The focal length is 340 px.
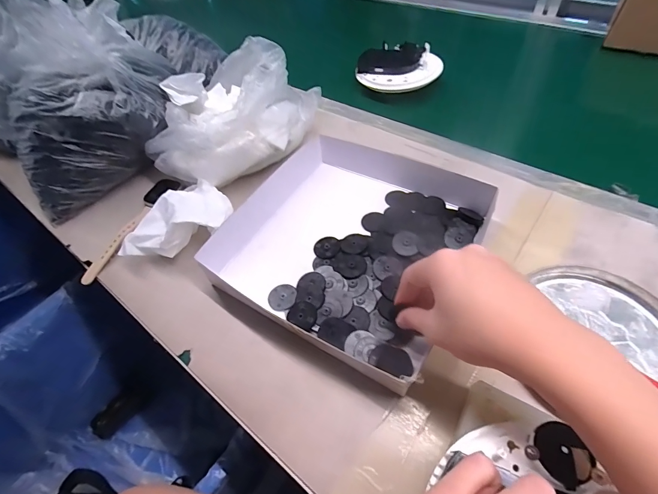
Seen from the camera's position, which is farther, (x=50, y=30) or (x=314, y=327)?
(x=50, y=30)

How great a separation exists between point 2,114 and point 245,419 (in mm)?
567

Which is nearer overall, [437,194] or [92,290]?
[437,194]

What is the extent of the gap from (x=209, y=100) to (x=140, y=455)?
0.68 metres

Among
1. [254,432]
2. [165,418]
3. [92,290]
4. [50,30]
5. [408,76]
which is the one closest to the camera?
[254,432]

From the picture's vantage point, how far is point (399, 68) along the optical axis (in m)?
0.49

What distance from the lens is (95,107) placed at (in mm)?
343

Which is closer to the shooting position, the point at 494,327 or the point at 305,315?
the point at 494,327

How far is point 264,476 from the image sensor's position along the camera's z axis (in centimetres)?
37.5

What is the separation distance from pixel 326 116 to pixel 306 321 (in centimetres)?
30.8

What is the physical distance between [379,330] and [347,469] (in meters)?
0.10

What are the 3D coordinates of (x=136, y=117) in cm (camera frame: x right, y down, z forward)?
(-21.0, -14.2, 36.7)

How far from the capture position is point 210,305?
310mm

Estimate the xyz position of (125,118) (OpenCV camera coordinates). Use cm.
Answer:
(-21.8, -13.8, 36.1)

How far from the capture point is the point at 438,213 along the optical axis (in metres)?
0.34

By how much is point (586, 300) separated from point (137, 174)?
495 mm

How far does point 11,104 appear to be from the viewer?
1.628 ft

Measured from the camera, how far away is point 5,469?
586 millimetres

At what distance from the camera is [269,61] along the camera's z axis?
1.306 feet

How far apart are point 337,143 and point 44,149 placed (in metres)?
0.32

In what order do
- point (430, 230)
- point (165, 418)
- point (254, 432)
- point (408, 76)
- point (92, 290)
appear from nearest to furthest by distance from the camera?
point (254, 432)
point (430, 230)
point (408, 76)
point (92, 290)
point (165, 418)

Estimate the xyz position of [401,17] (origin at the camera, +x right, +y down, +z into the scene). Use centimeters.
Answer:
(21.6, -68.2, 100.1)

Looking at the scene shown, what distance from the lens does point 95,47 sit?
37.4cm
